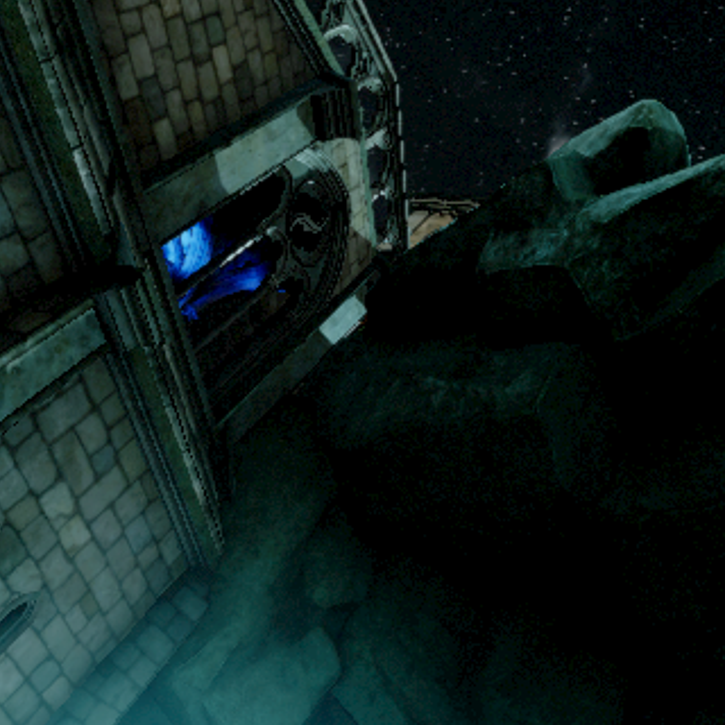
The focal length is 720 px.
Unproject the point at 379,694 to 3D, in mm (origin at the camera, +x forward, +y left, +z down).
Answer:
(8697, -213, 4247)

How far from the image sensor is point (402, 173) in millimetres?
13999

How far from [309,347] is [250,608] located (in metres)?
4.53

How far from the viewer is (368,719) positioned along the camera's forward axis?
8.55m

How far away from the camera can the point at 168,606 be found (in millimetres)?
8333

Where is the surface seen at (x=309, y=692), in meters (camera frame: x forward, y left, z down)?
(8.41, 0.66, 4.09)

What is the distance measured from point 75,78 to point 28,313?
223 cm

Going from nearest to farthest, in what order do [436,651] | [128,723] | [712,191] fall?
[712,191] → [128,723] → [436,651]

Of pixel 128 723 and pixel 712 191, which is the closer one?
pixel 712 191

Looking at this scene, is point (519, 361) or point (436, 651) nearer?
point (519, 361)

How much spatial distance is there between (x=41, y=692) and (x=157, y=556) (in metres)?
1.90

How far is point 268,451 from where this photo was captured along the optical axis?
33.5 ft

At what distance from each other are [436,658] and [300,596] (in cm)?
205

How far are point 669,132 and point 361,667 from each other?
7.53 meters

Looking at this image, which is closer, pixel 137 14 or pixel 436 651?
pixel 137 14

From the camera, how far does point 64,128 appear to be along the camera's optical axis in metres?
6.22

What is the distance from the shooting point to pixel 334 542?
9.58m

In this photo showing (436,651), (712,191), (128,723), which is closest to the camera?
(712,191)

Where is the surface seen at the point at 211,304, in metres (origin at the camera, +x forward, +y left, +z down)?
(13.94, 2.86, -0.98)

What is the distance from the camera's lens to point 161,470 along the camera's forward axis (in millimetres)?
7942

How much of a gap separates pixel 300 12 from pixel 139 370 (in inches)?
232

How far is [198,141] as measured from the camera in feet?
30.8

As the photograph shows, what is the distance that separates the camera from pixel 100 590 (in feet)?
24.5
